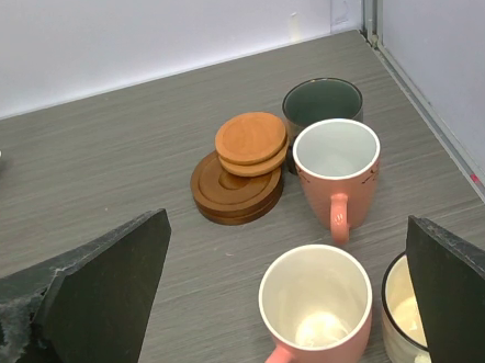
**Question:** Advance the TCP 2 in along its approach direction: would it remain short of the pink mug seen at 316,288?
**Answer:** yes

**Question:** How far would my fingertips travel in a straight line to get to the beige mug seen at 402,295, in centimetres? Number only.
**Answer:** 24.6

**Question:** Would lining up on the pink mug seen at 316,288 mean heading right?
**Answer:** yes

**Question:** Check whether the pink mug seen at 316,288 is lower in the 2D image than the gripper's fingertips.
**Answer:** yes

